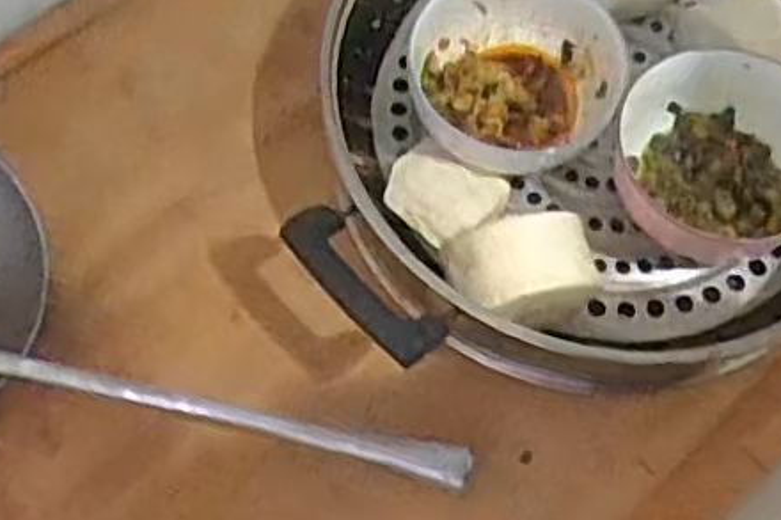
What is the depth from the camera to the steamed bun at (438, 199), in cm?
64.4
